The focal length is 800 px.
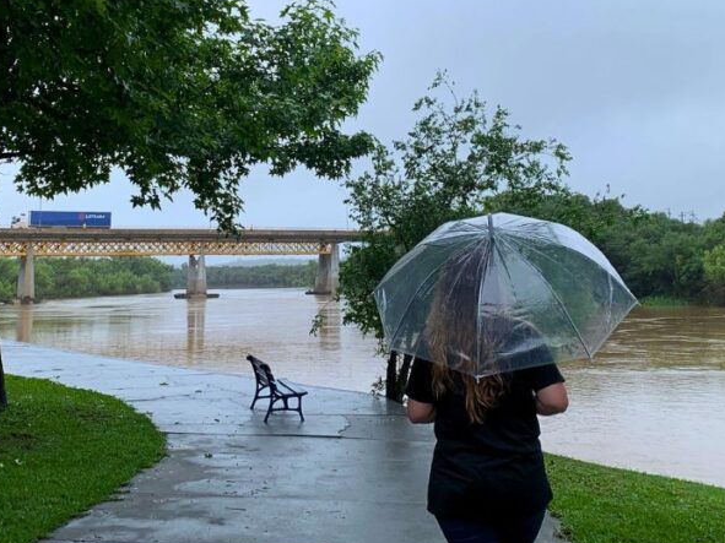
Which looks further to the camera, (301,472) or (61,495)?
(301,472)

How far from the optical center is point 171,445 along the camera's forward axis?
28.0ft

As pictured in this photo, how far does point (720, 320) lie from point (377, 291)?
4856 cm

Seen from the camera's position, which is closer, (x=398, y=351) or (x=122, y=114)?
(x=398, y=351)

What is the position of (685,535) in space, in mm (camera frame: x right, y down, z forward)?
(2204, 1806, 5622)

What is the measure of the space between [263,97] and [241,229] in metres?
2.48

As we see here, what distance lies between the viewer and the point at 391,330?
3.11 meters

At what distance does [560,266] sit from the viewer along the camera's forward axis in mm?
3070

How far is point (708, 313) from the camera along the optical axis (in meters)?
56.8

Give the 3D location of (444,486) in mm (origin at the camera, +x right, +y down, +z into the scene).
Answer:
(267, 702, 2636)

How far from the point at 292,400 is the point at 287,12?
220 inches

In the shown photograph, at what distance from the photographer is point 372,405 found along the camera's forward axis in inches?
470

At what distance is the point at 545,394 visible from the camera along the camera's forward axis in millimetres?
2683

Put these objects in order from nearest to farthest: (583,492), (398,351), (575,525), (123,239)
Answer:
(398,351), (575,525), (583,492), (123,239)

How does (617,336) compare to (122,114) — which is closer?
(122,114)

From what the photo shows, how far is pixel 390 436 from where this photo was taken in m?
9.26

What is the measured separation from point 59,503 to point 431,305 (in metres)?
4.19

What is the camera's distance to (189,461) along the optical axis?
7755mm

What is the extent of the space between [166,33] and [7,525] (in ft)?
15.1

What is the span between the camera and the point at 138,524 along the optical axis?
5.55 metres

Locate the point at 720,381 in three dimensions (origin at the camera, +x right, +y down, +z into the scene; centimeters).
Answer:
(841, 259, 1931)

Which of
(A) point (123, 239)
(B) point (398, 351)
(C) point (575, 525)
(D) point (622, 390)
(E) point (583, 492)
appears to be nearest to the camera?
(B) point (398, 351)

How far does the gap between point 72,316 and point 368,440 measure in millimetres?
46113
